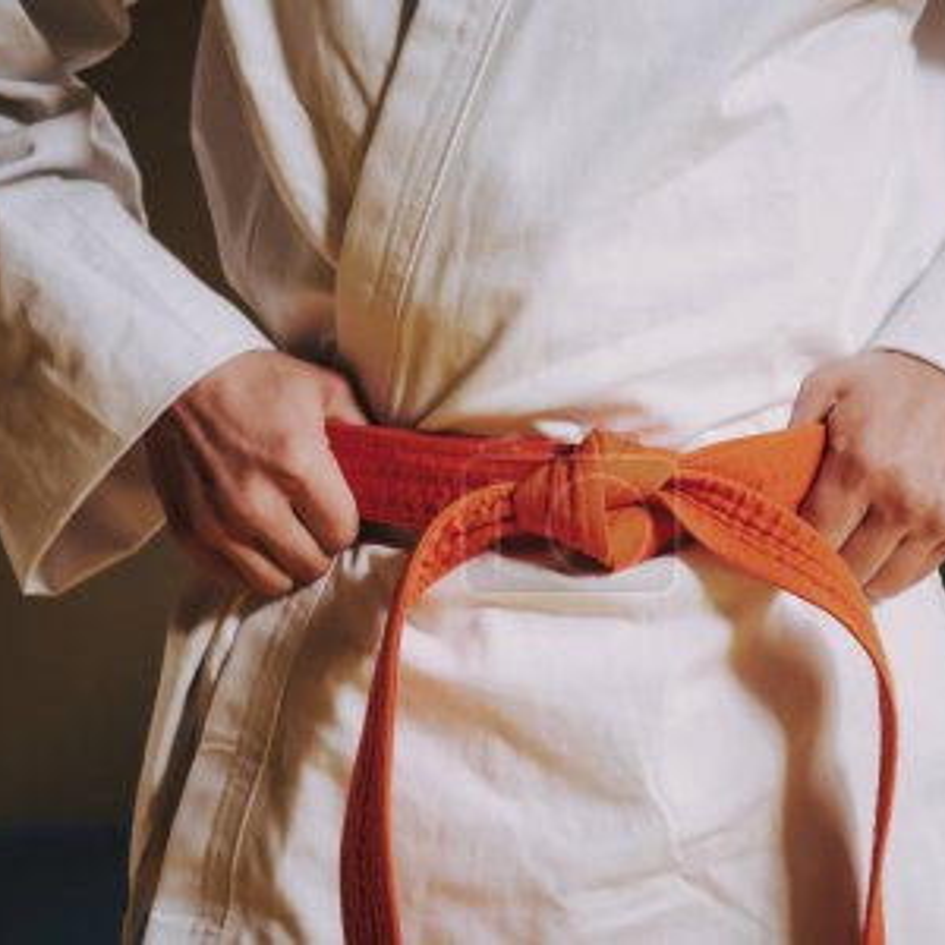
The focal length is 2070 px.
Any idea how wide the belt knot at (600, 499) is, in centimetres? Probably around 7.0cm.
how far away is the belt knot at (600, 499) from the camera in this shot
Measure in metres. I'd estimate 0.887m.
